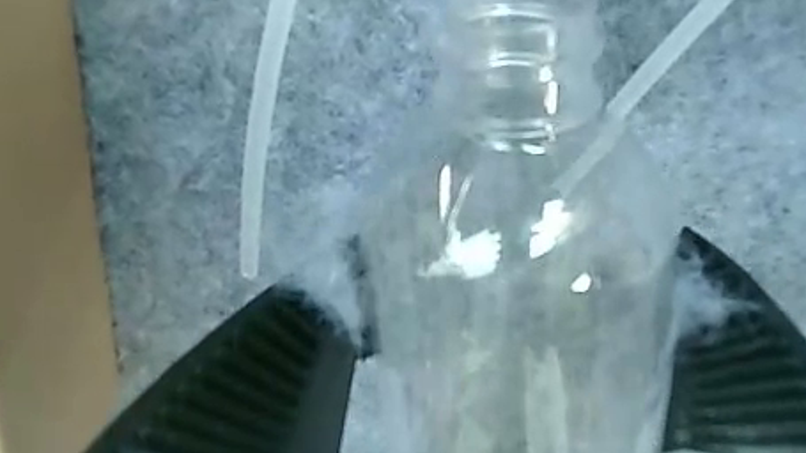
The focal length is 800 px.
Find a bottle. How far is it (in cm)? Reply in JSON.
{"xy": [521, 291], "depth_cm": 12.0}
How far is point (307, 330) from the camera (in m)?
0.111
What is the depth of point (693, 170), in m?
0.127
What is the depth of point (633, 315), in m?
0.118
